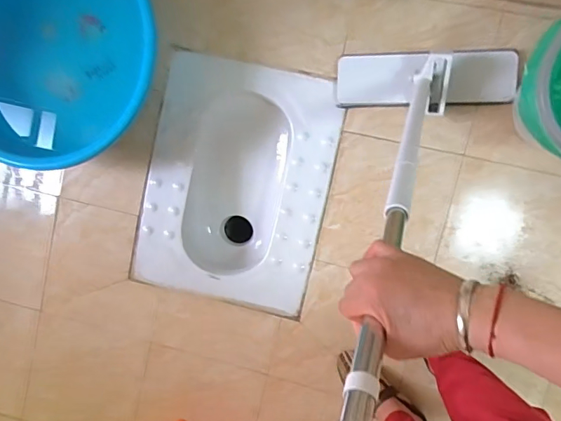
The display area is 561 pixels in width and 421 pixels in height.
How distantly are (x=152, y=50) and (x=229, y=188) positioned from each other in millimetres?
404

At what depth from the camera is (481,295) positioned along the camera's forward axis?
340 mm

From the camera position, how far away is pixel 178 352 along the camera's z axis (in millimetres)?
1089

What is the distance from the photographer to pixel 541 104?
0.684 m

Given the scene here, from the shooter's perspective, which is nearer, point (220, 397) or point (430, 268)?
point (430, 268)

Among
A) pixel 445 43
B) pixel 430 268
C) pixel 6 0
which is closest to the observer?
pixel 430 268

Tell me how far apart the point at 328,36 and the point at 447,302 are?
78.6cm

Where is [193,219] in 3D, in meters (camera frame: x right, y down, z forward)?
(-0.213, 0.022, 1.086)

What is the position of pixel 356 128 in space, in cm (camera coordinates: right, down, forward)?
(16.8, -18.1, 98.9)

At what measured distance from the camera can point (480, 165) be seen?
955 mm

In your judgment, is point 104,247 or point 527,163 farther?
point 104,247

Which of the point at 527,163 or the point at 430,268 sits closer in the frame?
the point at 430,268

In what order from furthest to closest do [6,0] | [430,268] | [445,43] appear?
[6,0]
[445,43]
[430,268]

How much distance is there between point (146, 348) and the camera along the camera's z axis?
1.091m

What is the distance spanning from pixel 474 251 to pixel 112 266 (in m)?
0.841

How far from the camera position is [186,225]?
1.079m

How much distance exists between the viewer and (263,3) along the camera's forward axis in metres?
0.977

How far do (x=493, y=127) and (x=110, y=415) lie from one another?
1.139 m

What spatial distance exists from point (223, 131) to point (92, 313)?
0.562 meters

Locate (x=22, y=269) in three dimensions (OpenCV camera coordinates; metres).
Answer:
(-0.705, 0.162, 1.193)

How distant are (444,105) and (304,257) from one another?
1.447 ft

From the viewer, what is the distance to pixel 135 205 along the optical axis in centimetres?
114.1

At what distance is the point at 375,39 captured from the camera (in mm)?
964
